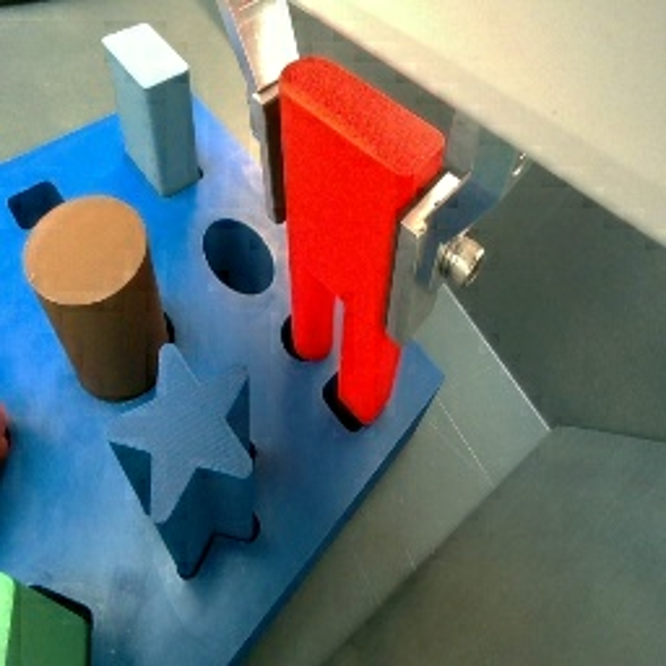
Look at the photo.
What's the camera's distance to pixel column 336, row 180?
11.8 centimetres.
what's the gap in depth from pixel column 303, row 126 to pixel column 628, row 451
9.3 centimetres.
how far away is pixel column 381, row 399 from pixel column 79, row 365
12.1 centimetres.
does pixel column 277, row 53 exceed 21 centimetres in distance from the camera
No.
What distance separates pixel column 602, row 159 from the camera?
6.1 centimetres.
